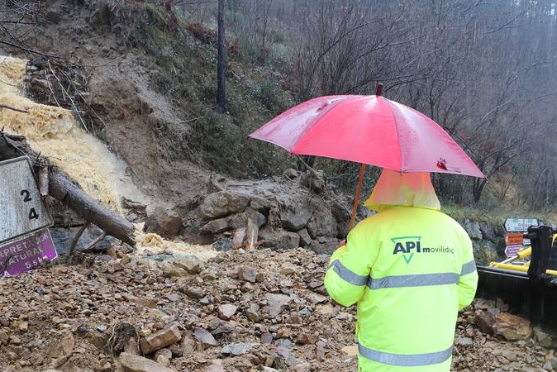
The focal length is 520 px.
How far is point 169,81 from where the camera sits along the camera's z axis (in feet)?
40.9

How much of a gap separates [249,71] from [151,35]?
3531 mm

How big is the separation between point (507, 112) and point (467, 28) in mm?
2933

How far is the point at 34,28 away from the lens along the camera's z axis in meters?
11.9

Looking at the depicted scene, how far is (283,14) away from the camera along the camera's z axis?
22.6m

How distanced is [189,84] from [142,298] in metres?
8.87

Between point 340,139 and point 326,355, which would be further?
point 326,355

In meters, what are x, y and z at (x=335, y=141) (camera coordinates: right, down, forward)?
(0.24, -0.18, 2.23)

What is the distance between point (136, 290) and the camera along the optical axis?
5086 mm

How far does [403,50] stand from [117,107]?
724 cm

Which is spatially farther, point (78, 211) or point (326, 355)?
point (78, 211)

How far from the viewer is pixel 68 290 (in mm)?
4801

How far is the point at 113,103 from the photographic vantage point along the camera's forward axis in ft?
36.0

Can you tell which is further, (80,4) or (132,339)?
(80,4)

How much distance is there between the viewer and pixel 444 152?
2.26 meters

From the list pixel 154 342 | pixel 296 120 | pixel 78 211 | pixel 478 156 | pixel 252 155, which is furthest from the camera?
pixel 478 156

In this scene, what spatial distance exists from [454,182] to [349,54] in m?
6.05

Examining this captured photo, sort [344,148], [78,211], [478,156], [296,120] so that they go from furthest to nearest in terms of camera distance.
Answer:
[478,156]
[78,211]
[296,120]
[344,148]

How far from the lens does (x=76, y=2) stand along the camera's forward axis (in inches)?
520

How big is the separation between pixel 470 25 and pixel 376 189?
1700cm

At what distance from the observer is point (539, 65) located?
2031cm

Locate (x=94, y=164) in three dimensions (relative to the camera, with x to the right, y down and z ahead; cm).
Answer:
(-318, -33, 943)

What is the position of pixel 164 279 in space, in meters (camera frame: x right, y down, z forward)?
(-1.18, 1.00, 5.45)
